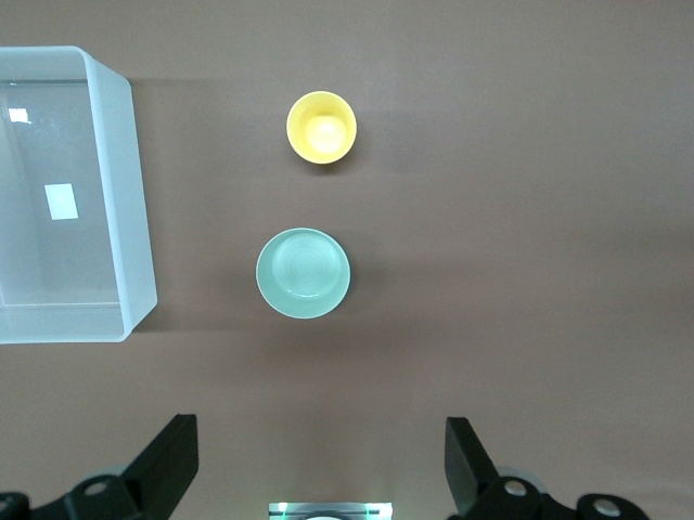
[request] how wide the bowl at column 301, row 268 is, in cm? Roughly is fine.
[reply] roughly 13 centimetres
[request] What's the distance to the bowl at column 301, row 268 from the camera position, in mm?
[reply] About 588 millimetres.
